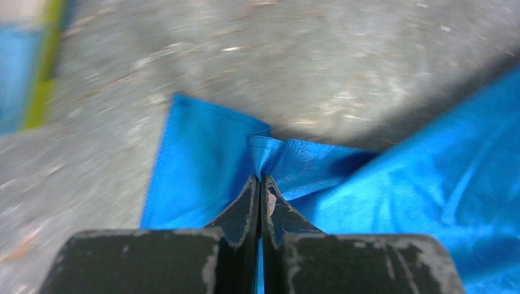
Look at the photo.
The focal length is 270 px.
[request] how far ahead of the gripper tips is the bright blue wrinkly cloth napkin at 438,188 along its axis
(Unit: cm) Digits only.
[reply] 3.5
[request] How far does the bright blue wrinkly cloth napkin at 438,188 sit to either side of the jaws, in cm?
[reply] 15.2 right
